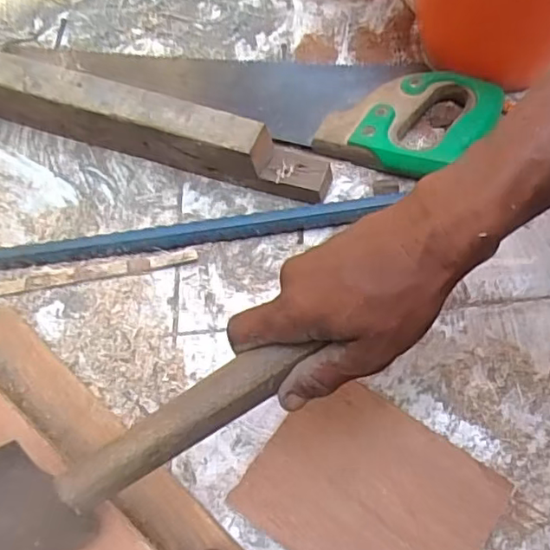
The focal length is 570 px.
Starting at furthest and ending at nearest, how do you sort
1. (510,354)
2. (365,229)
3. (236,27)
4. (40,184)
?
1. (236,27)
2. (40,184)
3. (510,354)
4. (365,229)

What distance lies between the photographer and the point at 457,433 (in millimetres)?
399

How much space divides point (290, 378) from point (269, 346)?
22 millimetres

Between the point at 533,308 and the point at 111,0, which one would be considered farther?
the point at 111,0

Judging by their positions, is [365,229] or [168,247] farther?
[168,247]

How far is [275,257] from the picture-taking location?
48.6 centimetres

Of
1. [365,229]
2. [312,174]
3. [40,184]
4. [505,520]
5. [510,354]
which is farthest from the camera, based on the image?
[40,184]

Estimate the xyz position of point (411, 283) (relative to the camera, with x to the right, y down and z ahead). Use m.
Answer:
(0.071, 0.004, 0.285)

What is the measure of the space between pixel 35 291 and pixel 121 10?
34.4 cm

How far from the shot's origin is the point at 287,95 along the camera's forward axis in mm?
556

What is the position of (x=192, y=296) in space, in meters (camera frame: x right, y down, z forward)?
(-0.064, 0.018, 0.480)

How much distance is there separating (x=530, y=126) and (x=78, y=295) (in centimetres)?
37.1

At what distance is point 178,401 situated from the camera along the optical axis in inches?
12.55

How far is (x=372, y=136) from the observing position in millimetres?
498

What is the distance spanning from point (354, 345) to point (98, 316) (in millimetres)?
258

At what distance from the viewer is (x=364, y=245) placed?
0.30m

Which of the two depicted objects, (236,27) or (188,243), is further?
(236,27)

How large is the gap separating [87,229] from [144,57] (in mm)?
206

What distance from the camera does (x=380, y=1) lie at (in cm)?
61.9

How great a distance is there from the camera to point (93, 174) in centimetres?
55.2

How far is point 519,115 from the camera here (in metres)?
0.28

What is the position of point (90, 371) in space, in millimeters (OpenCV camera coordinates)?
(-137, 73, 458)

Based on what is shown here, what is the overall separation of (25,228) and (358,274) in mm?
354
